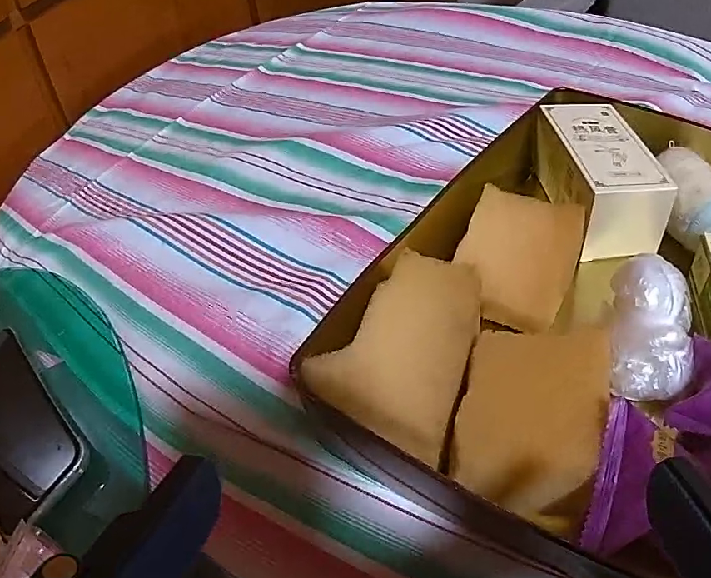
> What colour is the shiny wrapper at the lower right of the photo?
Purple
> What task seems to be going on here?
It looks like small items are being put into or taken out of an open container on a table.
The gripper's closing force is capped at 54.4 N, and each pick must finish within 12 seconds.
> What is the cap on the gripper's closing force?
The gripper's closing force is capped at 54.4 N.
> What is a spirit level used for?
A spirit level is used to check whether a surface is perfectly horizontal or vertical.
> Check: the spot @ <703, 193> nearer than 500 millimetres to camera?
Yes.
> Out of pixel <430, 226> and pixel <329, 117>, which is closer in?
Pixel <430, 226>.
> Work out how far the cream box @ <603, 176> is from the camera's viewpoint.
About 233 millimetres.
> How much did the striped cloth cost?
I can't tell the price of the striped cloth from the photo.
